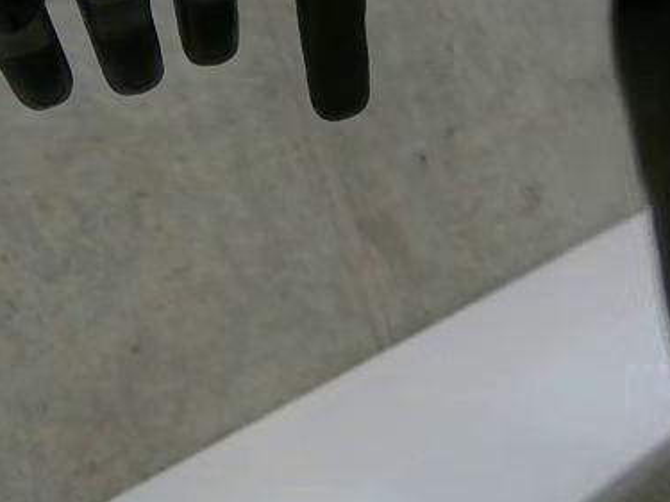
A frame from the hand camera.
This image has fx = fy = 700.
<question>Estimate the camera's range to the spot at x=127, y=431. Answer in inches. Just the number.</question>
<answer>21.6</answer>
<question>Tell me the distance between the camera and the spot at x=213, y=481. Answer in inches. Just the number.</question>
<answer>20.7</answer>
<question>what is distance of the spot at x=204, y=90 to the camera
Answer in inches. Just the number.</question>
<answer>22.4</answer>
<question>Now find how far the spot at x=213, y=481 is from the spot at x=293, y=354. Answer in inches. Just the number.</question>
<answer>5.2</answer>
<question>How far back from the lens is the spot at x=420, y=388? Answer in inches. Just the number.</question>
<answer>22.5</answer>
